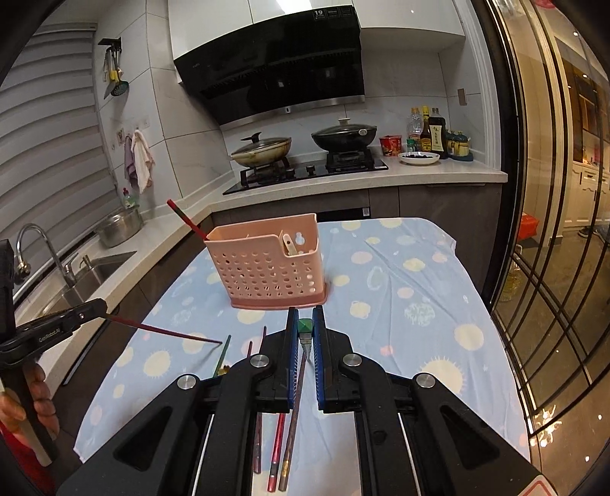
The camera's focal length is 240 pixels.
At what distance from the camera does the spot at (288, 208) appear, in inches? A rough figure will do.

37 in.

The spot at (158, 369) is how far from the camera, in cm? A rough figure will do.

32 cm.

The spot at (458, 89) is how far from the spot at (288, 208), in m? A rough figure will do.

1.15 m.

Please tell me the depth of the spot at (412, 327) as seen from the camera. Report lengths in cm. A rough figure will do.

32 cm.

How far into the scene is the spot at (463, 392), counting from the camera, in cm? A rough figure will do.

21 cm.

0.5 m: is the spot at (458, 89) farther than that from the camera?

Yes.

